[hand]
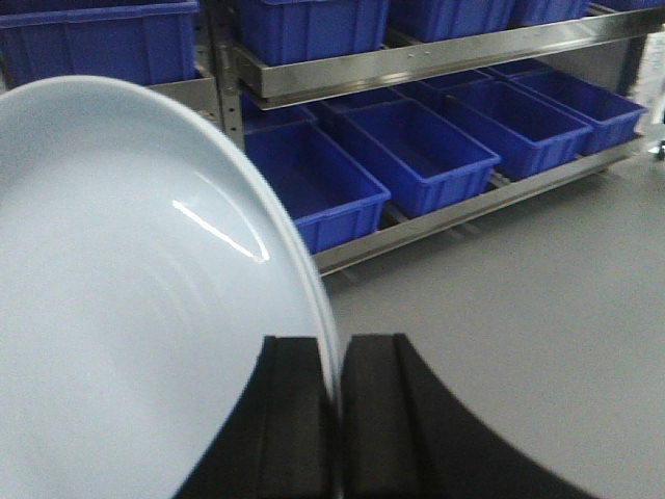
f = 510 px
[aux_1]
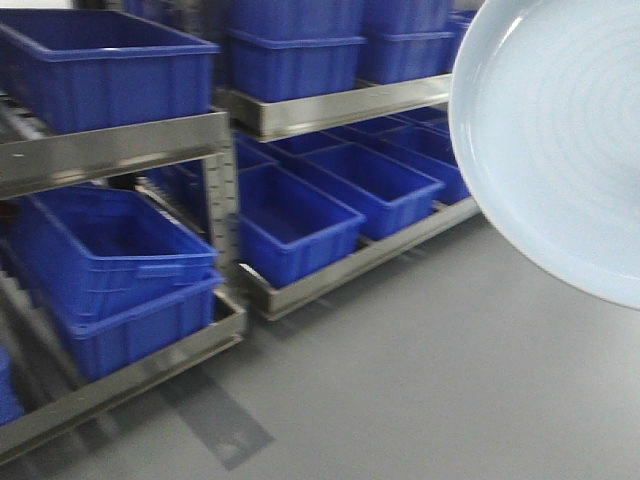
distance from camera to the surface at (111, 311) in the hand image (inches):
7.4
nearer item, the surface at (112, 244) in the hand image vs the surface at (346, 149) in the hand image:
surface at (112, 244) in the hand image
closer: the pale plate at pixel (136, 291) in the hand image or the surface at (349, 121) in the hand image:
pale plate at pixel (136, 291) in the hand image
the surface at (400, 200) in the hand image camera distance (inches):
68.1
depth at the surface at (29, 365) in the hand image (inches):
7.8
